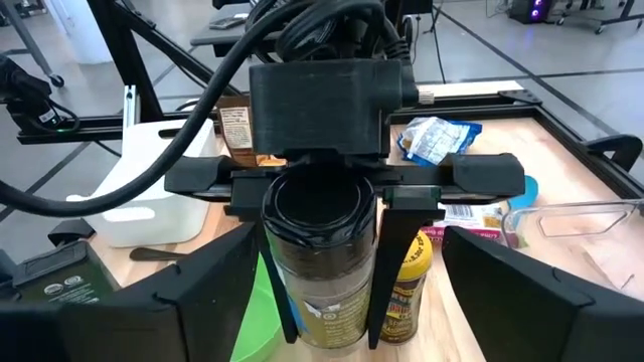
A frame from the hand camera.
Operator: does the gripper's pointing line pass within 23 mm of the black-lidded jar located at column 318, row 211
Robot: yes
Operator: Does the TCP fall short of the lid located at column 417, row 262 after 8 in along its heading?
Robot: no
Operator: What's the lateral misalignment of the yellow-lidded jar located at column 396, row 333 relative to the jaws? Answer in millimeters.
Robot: right: 55 mm
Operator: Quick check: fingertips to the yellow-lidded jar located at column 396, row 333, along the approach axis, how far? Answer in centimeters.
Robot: about 12.8 cm
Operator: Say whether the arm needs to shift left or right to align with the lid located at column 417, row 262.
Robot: right
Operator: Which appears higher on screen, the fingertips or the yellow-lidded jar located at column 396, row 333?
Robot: the fingertips
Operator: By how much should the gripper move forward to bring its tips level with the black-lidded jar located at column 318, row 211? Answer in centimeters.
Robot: about 1.6 cm
